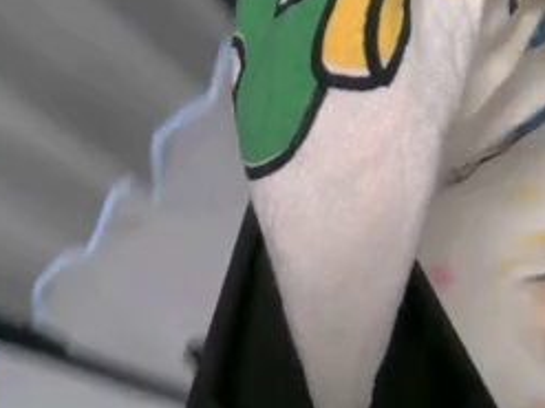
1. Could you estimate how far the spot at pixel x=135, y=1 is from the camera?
About 133.7 cm.
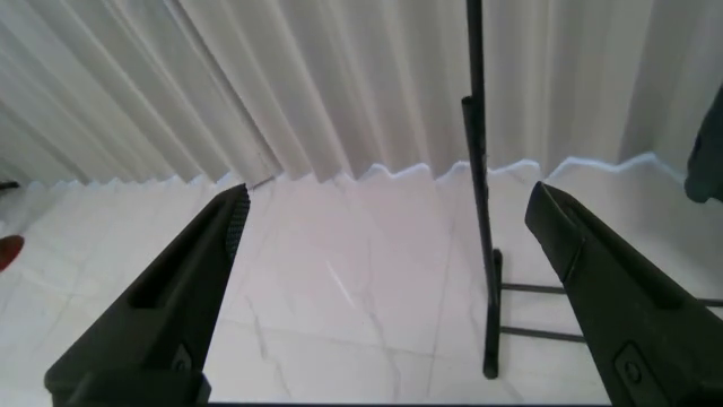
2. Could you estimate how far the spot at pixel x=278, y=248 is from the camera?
About 153.0 cm.
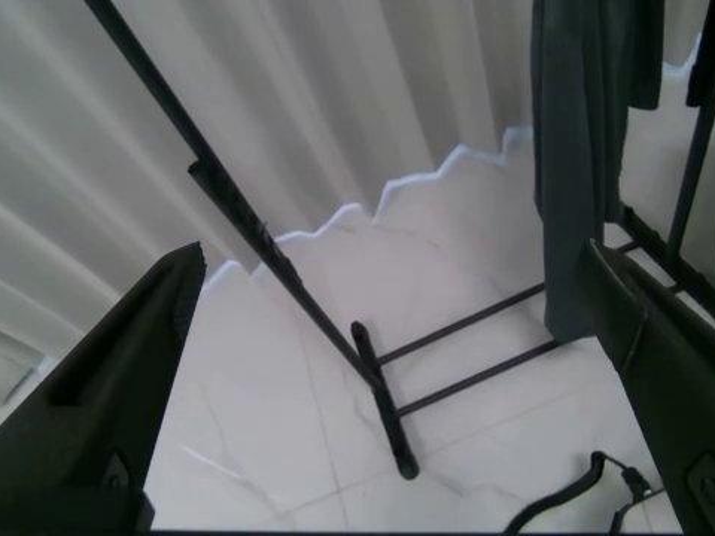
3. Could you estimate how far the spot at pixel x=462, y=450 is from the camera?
About 99.6 cm.
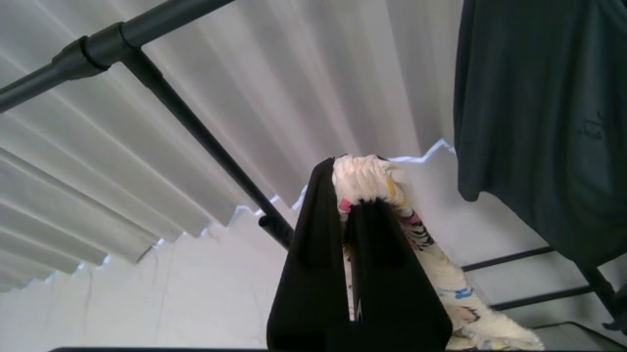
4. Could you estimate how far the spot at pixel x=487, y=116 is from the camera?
About 54.8 cm.
